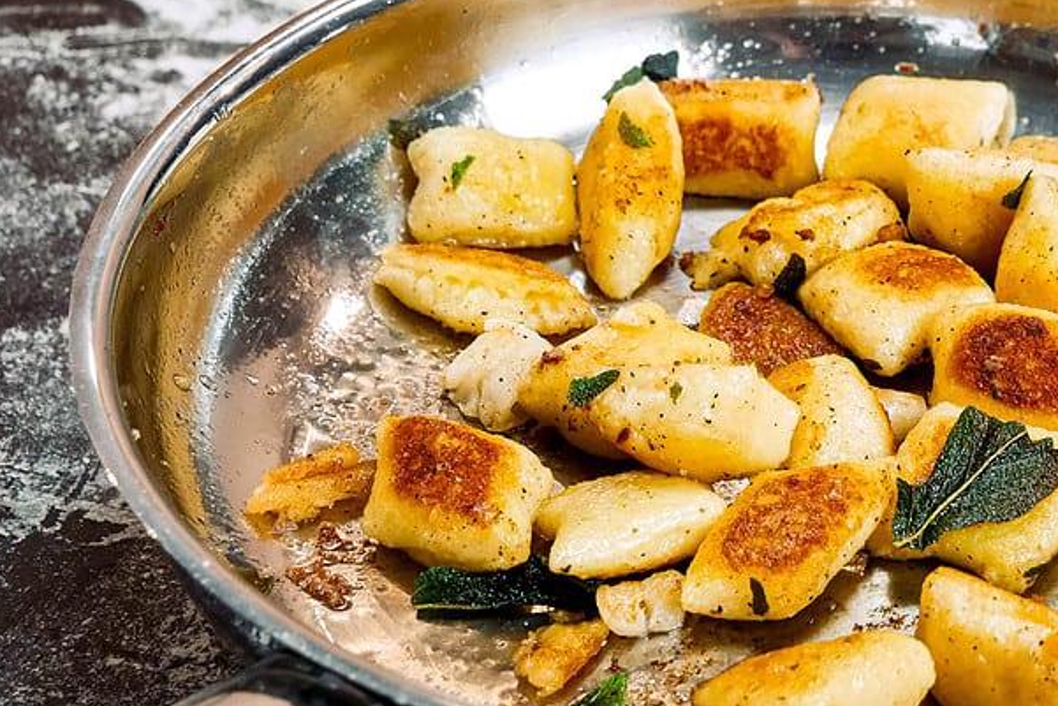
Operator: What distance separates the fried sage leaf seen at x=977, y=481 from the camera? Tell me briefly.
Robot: 47.1 cm from the camera.
